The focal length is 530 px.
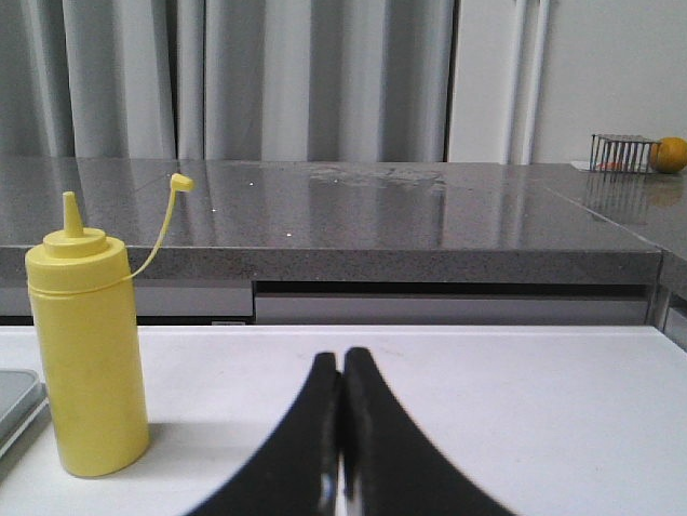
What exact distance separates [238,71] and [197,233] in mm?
625

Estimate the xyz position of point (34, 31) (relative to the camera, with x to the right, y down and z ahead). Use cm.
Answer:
(-63.1, -46.0, 107.9)

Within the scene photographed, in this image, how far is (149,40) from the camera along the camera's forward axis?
3.547ft

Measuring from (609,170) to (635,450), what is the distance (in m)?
0.808

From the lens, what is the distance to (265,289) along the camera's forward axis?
2.048 feet

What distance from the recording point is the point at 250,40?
44.82 inches

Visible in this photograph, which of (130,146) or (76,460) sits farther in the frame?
(130,146)

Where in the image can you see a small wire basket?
[622, 151]

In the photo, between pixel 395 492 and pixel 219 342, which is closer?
pixel 395 492

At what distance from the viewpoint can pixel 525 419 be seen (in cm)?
45.5

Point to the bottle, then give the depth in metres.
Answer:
(89, 349), 0.332 metres

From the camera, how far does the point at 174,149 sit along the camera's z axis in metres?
1.164

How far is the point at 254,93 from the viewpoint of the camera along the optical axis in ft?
3.853

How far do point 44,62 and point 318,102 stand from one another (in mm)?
568

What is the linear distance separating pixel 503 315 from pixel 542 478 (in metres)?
0.261

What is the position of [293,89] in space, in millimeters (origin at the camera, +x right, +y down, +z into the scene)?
(-109, -365, 1145)

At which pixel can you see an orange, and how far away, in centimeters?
(671, 156), 104.1 centimeters

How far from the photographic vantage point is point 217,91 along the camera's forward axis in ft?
3.664

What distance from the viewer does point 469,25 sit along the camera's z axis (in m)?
1.101

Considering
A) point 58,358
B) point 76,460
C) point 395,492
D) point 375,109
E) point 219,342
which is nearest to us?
point 395,492
